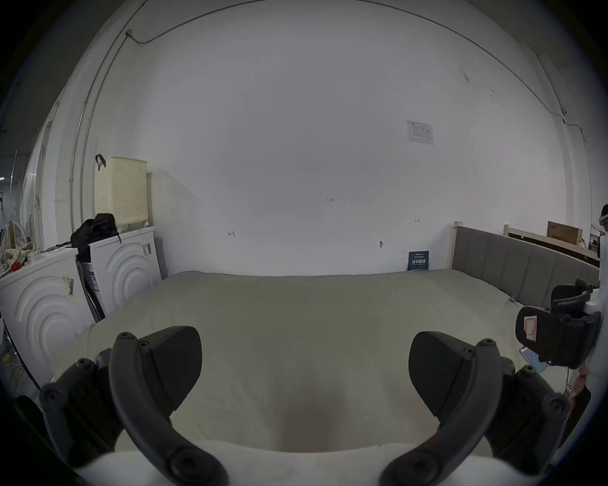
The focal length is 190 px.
**Question:** The spot at pixel (248, 389) or the spot at pixel (284, 239), farther from camera? Answer in a sentence.
**Answer:** The spot at pixel (284, 239) is further.

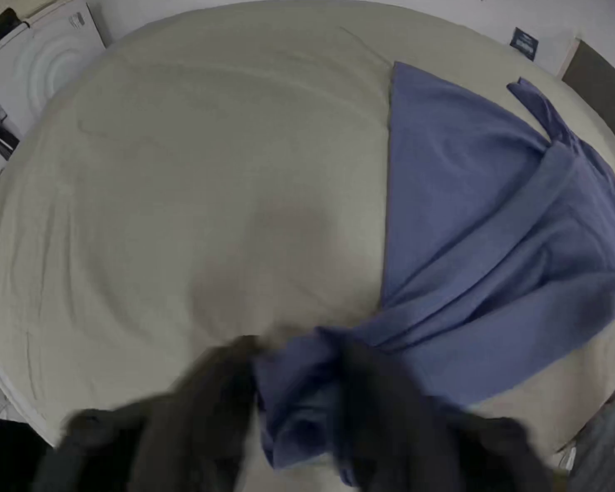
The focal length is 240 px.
**Question:** The spot at pixel (435, 322) or the spot at pixel (358, 111), farther from camera? Answer in a sentence.
**Answer:** The spot at pixel (358, 111) is further.

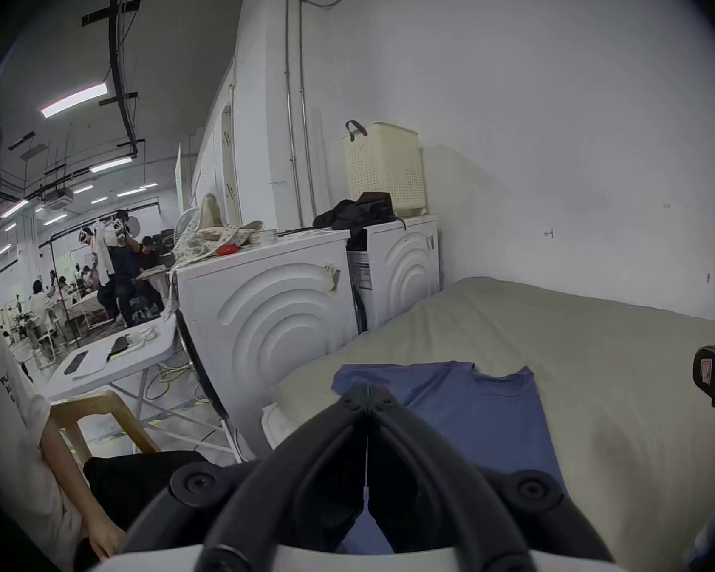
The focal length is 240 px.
**Question:** The spot at pixel (465, 116) or the spot at pixel (277, 375), farther from camera? Answer in a sentence.
**Answer:** The spot at pixel (465, 116) is further.

